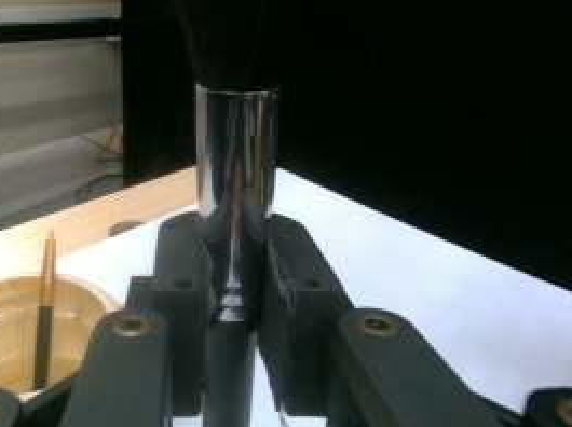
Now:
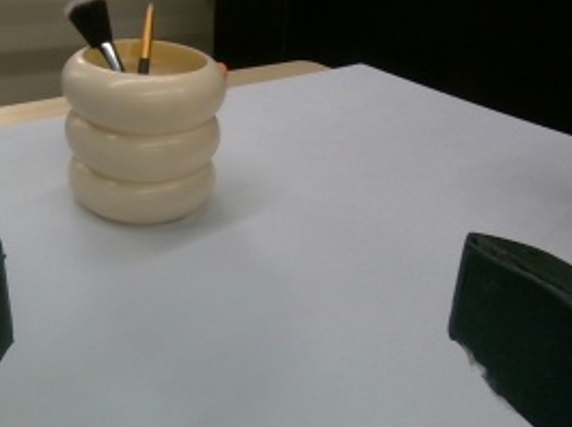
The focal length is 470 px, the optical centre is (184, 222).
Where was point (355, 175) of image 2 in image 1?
hidden
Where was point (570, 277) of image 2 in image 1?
on the gripper
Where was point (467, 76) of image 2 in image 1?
[373, 148]
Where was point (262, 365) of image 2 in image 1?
out of view
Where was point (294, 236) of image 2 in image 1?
out of view
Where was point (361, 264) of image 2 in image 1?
out of view
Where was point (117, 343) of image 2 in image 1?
out of view
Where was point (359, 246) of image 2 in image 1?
out of view
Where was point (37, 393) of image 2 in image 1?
out of view
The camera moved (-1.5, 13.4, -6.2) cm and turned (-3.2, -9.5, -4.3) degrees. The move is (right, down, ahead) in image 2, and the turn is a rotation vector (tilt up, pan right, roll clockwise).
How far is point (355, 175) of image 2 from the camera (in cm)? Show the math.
Same point in image 1: hidden, so can't triangulate
Estimated depth ≈ 39.2 cm
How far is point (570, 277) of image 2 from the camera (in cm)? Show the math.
Same point in image 1: it moves with the camera, so can't triangulate
Estimated depth ≈ 7.1 cm
